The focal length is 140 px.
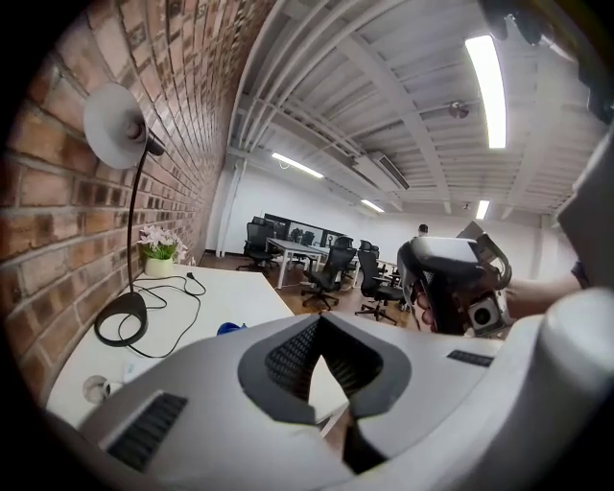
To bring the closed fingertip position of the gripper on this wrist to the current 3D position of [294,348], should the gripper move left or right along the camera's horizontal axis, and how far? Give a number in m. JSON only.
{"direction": "left", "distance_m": 0.022}

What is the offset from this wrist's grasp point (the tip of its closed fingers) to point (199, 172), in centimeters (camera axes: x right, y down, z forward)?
(-109.8, -67.1, 91.4)

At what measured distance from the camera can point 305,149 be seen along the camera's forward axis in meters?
2.810

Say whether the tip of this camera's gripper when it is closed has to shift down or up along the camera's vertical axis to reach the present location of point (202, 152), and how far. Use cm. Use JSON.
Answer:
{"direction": "up", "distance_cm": 79.7}

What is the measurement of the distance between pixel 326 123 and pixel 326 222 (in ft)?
10.320

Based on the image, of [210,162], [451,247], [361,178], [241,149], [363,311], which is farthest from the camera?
[361,178]

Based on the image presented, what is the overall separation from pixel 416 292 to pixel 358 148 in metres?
2.898

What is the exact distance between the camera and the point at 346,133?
2162mm

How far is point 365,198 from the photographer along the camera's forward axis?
4.697 m

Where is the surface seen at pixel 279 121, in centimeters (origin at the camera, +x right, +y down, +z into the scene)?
(-62.6, -189.0, 188.2)

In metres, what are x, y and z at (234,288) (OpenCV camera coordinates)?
(-0.369, 0.212, 0.564)

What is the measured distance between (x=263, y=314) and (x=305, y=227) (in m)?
3.992

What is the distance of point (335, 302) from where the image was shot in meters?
2.280

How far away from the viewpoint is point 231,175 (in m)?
3.110

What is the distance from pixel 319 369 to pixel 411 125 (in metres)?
2.382

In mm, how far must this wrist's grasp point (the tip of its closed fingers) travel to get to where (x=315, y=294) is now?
2260

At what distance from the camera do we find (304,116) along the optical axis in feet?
5.560

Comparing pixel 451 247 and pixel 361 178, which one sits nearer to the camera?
pixel 451 247

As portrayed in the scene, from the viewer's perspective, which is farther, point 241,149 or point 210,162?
point 241,149

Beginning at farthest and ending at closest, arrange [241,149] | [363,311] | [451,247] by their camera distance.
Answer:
[241,149] → [363,311] → [451,247]

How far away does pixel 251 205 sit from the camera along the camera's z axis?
3.493 metres

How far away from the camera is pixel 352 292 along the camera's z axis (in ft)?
10.047

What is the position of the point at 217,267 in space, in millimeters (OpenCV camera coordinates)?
(-1994, 535, 2477)

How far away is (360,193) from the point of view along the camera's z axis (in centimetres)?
442.5

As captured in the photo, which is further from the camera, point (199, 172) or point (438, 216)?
point (438, 216)

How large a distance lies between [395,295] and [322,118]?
2764 millimetres

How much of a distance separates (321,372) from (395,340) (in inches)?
12.93
